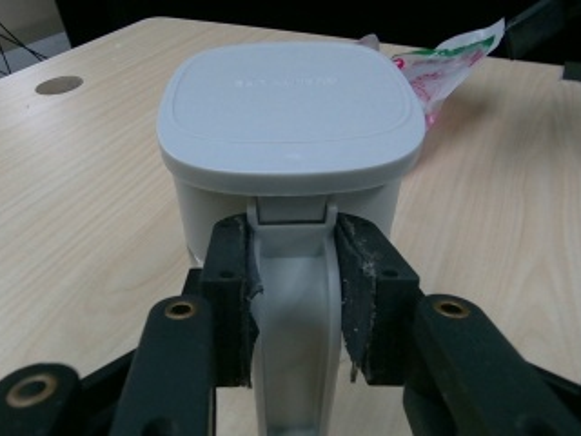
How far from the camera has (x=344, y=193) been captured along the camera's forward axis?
0.094 m

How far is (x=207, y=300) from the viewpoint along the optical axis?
72mm

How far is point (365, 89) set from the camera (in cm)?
10.7

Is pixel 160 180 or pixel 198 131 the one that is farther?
pixel 160 180

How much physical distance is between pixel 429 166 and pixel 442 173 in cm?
1.1

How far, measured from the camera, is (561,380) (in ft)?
0.227

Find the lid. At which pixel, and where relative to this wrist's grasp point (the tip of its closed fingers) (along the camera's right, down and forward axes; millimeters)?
[291,108], offset (0, -35, -15)

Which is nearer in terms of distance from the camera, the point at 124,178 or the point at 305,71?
the point at 305,71

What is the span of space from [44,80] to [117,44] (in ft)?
0.403

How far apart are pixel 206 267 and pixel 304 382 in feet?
0.140

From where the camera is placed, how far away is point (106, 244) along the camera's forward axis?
8.93 inches

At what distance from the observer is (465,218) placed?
0.249m

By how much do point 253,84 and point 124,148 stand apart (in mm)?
232

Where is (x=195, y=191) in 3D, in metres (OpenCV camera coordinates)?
(-0.024, -0.006, 0.095)

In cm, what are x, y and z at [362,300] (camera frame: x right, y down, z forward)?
(1.4, 1.7, 8.1)

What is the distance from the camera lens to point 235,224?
0.302 ft

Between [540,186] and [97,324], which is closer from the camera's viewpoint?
[97,324]

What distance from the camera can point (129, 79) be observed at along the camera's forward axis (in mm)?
414
